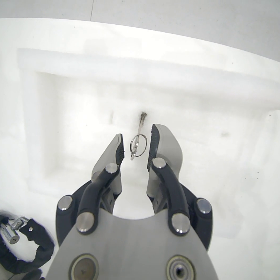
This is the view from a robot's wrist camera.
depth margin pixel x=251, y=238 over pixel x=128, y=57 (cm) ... 7
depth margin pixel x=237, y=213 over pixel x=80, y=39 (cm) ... 5
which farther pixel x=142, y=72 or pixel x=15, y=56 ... pixel x=15, y=56
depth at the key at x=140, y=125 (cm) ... 15
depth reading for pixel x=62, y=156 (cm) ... 19
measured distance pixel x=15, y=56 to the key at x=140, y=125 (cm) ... 20
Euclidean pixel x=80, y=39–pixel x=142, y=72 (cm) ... 9
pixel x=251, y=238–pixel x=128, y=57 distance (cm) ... 34
